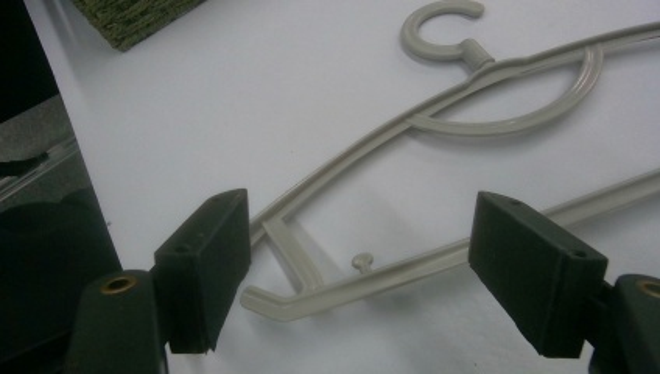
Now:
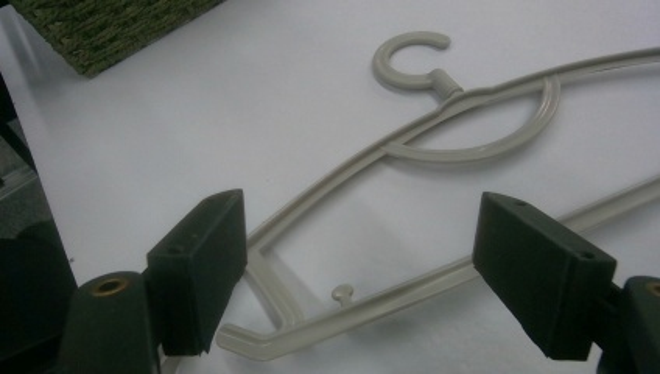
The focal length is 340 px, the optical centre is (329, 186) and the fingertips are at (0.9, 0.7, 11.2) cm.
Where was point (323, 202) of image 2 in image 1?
[345, 173]
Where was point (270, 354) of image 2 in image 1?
[290, 315]
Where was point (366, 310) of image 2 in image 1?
[384, 279]
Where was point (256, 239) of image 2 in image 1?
[277, 208]
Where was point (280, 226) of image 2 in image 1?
[303, 196]
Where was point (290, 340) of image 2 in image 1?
[309, 303]
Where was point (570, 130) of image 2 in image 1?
[611, 102]
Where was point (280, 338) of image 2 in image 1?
[301, 302]
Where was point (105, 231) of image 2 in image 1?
[138, 198]
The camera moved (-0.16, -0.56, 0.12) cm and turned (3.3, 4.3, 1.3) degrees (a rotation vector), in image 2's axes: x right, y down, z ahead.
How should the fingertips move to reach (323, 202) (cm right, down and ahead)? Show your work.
Same point in image 1: (345, 173)
Lens distortion: small
With the camera's turn undone = (345, 173) rotated by (-3.3, -4.3, -1.3) degrees = (319, 193)
Parallax in y = 193 - 202 = -9 px, too small to triangulate
Depth by eye ~ 20.3 cm
Right of the camera = (x - centre x) * depth / focal length = (323 - 329) * 20.3 / 340 = -0.4 cm
Down from the camera = (y - centre y) * depth / focal length = (202 - 186) * 20.3 / 340 = 1.0 cm
From the fingertips = (right, down, depth) - fingertips = (-0.4, 1.0, 20.3) - (0.9, 0.7, 11.2) = (-1.3, 0.3, 9.1) cm
Between the fingers? no
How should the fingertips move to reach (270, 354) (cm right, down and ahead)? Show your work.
Same point in image 1: (290, 315)
Lens distortion: small
With the camera's turn undone = (290, 315) rotated by (-3.3, -4.3, -1.3) degrees = (266, 341)
Parallax in y = 341 - 354 = -13 px
Pixels from centre = 341 - 186 = 155 px
Depth = (focal length * move down - pixels from centre * move ahead) / parallax = (340 * (-0.56) - 155 * 0.12) / (-13) = (-190.4 - 18.6) / (-13) = -209 / (-13) = 16.1 cm
Right of the camera = (x - centre x) * depth / focal length = (270 - 329) * 16.1 / 340 = -2.8 cm
Down from the camera = (y - centre y) * depth / focal length = (354 - 186) * 16.1 / 340 = 8.0 cm
From the fingertips = (right, down, depth) - fingertips = (-2.8, 8.0, 16.1) - (0.9, 0.7, 11.2) = (-3.7, 7.3, 4.9) cm
Between the fingers? no
